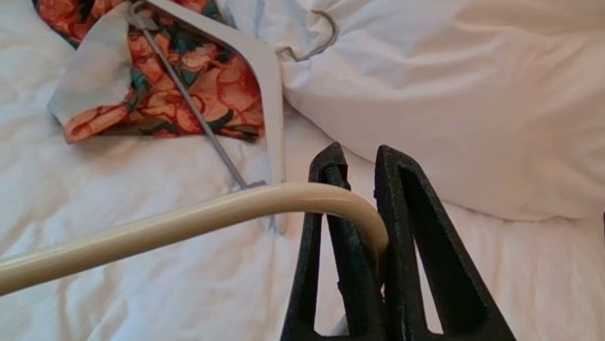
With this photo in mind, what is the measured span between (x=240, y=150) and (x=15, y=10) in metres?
0.35

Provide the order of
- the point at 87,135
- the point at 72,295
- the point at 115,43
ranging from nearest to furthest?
the point at 72,295
the point at 87,135
the point at 115,43

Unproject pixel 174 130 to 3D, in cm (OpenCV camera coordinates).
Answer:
(-16.2, -5.1, 71.8)

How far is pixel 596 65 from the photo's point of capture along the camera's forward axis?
0.81 metres

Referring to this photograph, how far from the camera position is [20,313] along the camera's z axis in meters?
0.48

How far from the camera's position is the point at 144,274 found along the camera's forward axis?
56.4cm

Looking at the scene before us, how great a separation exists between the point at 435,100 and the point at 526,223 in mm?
309

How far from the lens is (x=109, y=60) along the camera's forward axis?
715 mm

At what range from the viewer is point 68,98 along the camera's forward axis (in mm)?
656

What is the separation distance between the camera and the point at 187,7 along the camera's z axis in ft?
2.76

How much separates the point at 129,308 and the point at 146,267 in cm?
5.3

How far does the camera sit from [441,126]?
2.511 ft

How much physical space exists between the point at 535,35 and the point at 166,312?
2.000 ft

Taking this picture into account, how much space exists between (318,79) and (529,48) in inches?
11.71

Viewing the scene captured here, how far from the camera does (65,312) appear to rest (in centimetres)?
50.3

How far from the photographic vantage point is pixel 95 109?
64.3 centimetres

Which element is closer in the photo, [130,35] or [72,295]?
[72,295]

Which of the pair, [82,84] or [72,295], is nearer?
[72,295]

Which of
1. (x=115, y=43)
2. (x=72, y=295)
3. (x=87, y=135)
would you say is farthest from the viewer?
(x=115, y=43)

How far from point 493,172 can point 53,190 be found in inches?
23.15

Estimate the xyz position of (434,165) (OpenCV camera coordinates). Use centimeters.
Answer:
(19.3, -0.7, 80.2)

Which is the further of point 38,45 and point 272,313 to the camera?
point 38,45

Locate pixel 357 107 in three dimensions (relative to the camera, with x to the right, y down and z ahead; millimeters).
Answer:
(77, -85, 766)
